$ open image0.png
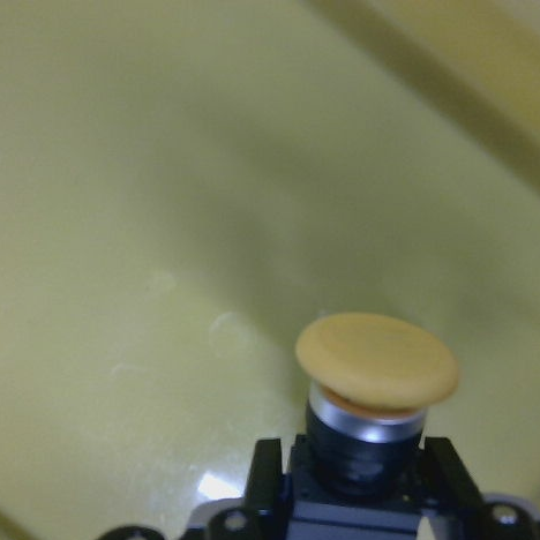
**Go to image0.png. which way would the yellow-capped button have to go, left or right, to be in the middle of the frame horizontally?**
left

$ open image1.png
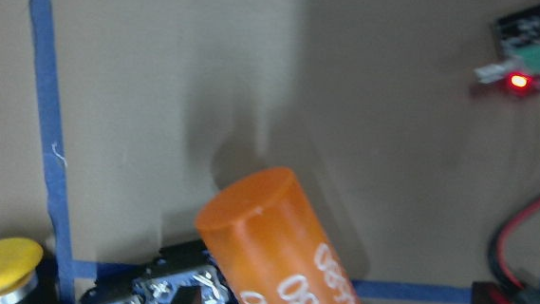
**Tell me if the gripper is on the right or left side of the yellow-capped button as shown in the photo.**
right

